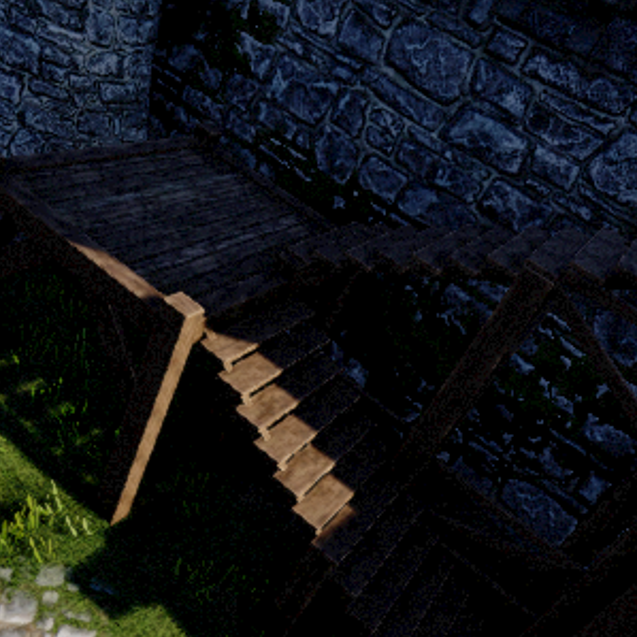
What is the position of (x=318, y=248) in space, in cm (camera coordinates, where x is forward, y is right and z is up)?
(788, -3, 79)

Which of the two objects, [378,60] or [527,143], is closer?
[527,143]

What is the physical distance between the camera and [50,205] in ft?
24.0

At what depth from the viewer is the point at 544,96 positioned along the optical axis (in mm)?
9422

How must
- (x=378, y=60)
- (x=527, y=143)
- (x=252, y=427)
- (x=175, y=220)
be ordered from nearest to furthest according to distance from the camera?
(x=252, y=427), (x=175, y=220), (x=527, y=143), (x=378, y=60)

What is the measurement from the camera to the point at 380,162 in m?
10.8

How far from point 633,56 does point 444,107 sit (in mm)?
2413

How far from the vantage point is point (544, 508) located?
11034 mm

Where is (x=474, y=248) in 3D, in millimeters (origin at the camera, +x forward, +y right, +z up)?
(7526, 1634, 739)

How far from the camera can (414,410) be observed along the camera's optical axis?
1171cm

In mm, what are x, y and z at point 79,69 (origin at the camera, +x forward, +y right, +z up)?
(10276, -3656, 3765)

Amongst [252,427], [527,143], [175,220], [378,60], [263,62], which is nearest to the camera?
[252,427]

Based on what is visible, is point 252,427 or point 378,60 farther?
point 378,60

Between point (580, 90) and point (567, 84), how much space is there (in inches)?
7.2

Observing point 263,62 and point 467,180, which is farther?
point 263,62

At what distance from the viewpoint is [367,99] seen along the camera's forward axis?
417 inches

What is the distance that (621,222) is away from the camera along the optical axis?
30.8 feet

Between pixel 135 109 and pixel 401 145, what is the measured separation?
464cm

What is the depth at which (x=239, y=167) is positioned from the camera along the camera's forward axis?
10176mm

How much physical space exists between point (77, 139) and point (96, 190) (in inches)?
136

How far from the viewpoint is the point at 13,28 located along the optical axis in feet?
32.5

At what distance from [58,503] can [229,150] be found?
6.93 metres

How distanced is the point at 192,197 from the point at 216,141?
1.95m
